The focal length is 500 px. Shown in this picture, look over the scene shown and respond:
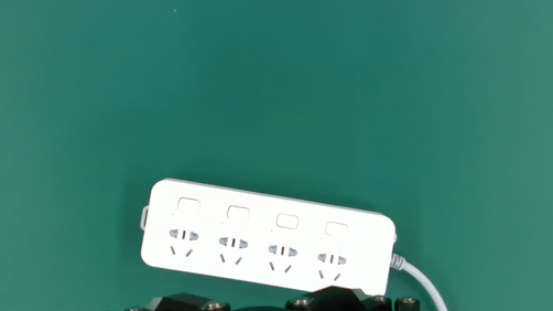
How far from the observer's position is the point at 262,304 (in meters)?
0.446

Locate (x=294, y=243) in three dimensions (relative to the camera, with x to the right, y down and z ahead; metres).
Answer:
(0.015, 0.074, 0.419)

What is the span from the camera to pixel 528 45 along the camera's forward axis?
0.454 meters

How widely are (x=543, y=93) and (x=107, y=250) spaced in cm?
41.5

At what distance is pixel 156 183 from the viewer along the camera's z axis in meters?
0.415

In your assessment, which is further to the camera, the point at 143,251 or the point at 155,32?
the point at 155,32

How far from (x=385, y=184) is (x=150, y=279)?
0.745 ft

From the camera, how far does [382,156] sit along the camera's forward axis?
1.474ft

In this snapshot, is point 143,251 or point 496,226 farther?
point 496,226

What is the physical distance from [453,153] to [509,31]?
0.119 meters

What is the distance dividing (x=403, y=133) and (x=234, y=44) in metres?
0.171

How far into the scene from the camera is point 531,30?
45.4cm

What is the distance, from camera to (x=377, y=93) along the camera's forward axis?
0.449 m

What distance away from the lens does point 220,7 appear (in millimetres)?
443

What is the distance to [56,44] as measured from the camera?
43.8 cm

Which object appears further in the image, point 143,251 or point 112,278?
point 112,278

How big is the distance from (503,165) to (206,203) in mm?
267

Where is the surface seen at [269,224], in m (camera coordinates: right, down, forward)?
(-0.006, 0.058, 0.418)

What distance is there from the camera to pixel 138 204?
1.448 ft

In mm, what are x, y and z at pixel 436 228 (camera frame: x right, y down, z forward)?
(144, 66, 451)

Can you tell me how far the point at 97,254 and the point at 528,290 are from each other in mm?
389
